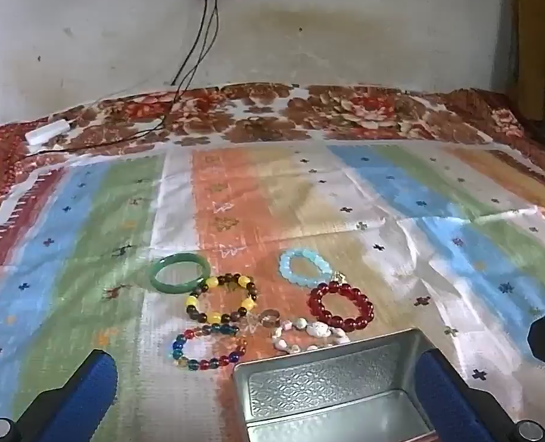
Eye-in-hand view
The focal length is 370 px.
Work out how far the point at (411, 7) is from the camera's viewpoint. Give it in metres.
Approximately 1.096 m.

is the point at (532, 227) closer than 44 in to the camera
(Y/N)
Y.

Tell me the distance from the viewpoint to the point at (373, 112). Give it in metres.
About 1.077 m.

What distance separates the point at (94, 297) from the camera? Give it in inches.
14.7 in or so.

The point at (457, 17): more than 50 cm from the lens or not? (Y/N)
Y.

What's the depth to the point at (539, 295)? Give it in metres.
Approximately 0.374 m.

